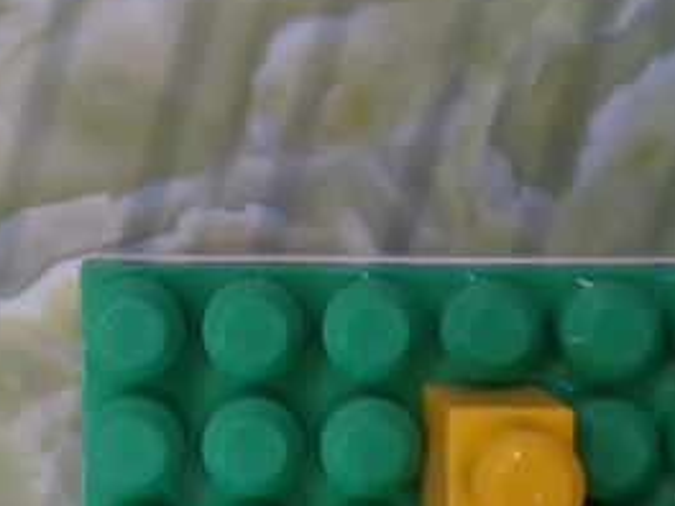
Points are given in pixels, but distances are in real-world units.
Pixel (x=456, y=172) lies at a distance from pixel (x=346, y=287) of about 3.0 in.
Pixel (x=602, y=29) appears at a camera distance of 14.5 in.
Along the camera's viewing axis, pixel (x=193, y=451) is 12.2 in out.
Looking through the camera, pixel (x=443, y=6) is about 14.3 in away.
